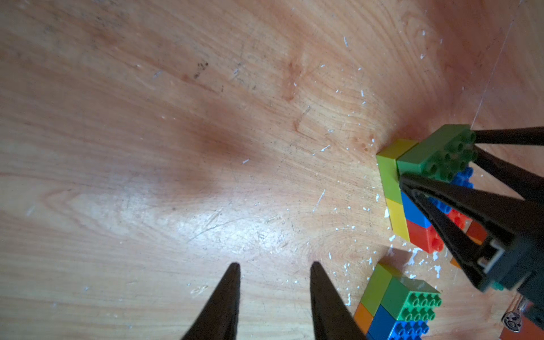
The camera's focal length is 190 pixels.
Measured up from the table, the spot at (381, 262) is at 0.000 m.
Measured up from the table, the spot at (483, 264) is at 0.076 m.
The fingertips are 0.054 m off the table.
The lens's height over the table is 0.128 m.
